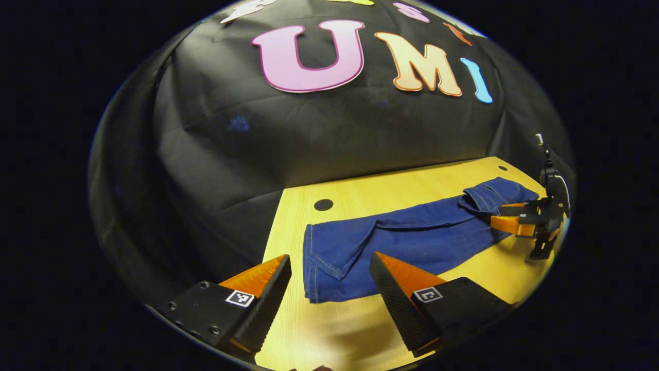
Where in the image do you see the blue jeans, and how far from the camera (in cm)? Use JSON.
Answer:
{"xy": [412, 237], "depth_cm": 28.7}

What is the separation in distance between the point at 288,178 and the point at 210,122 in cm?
32.6

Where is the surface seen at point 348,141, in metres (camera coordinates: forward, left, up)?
(0.476, -0.060, 0.159)

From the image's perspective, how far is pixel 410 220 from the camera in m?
0.331

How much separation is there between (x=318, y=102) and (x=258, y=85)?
0.178m

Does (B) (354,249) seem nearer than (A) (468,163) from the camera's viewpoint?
Yes

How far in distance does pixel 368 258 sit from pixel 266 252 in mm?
227

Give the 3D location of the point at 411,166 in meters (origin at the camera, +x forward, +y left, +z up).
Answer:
(0.554, -0.308, 0.094)

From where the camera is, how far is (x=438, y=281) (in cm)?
7.8

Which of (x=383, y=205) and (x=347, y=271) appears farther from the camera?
(x=383, y=205)

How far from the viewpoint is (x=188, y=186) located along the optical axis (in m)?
0.401

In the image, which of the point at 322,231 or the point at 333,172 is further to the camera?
the point at 333,172

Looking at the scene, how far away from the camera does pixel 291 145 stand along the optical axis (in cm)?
45.4

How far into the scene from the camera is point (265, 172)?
0.488 meters

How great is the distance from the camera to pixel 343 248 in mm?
291

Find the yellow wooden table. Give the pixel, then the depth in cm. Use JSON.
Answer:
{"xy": [391, 185], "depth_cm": 50.6}

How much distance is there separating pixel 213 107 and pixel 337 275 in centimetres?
55.4

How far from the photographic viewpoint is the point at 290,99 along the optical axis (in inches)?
14.65

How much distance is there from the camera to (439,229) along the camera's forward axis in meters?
0.286
